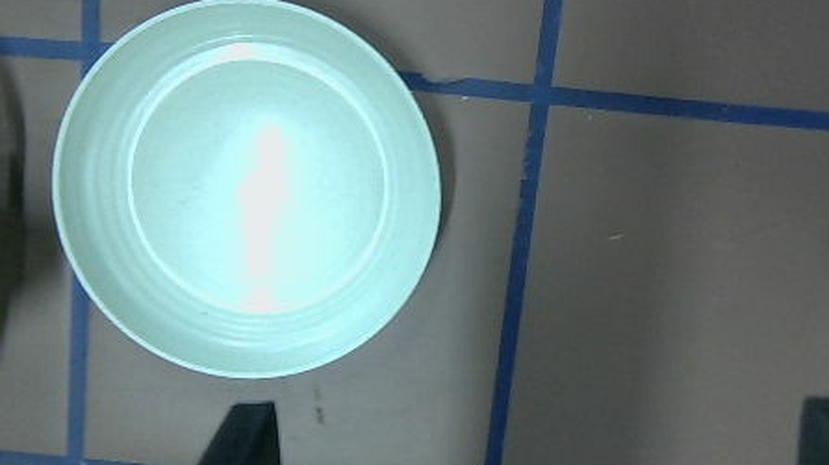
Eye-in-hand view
**Robot, how far forward along the tool axis is the plate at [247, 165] from your fingertips?**
roughly 12.0in

**L/R offset to the plate from the tips?**
5.5in to the left

